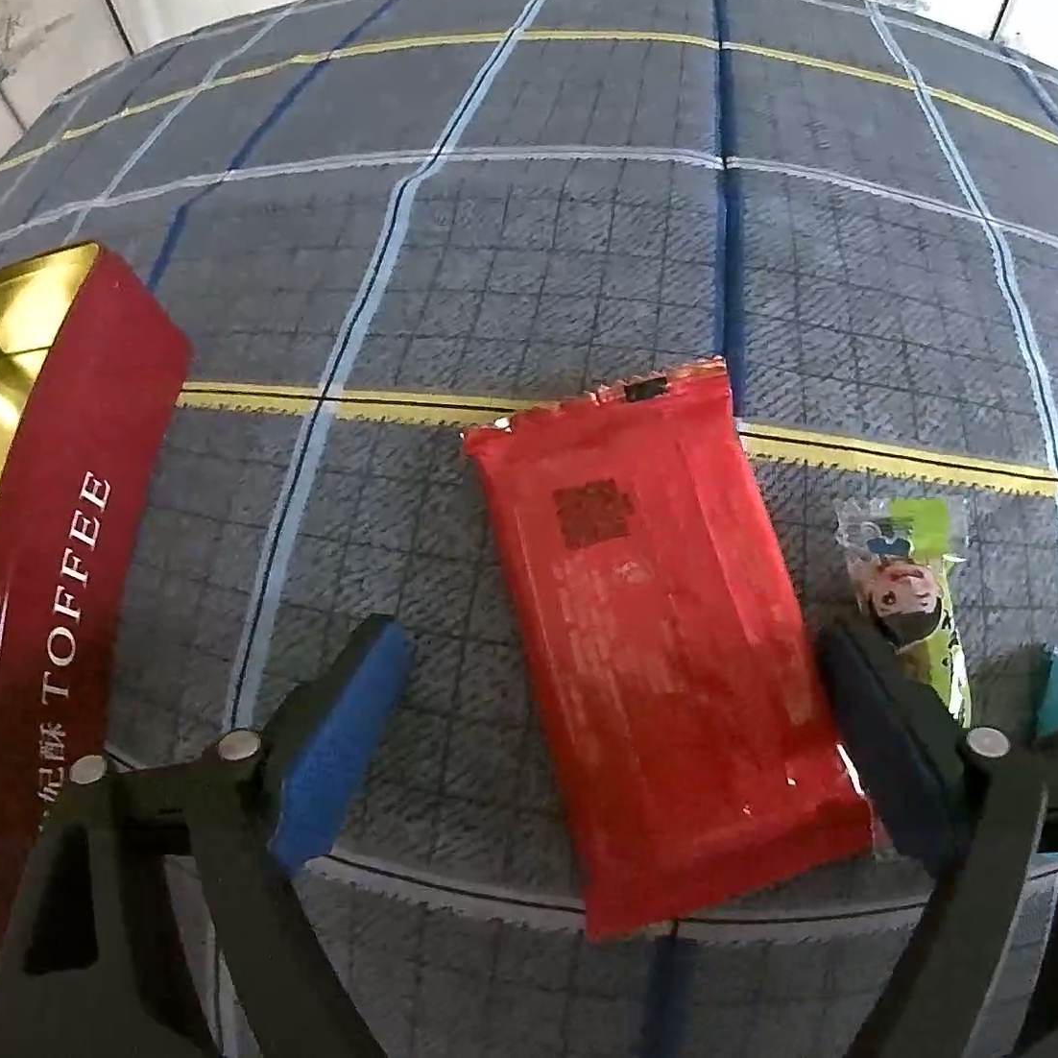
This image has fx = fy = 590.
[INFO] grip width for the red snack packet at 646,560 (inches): 2
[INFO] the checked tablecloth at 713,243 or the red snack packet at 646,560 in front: red snack packet
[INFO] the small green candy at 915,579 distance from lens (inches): 4
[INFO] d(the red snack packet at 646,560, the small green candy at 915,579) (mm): 55
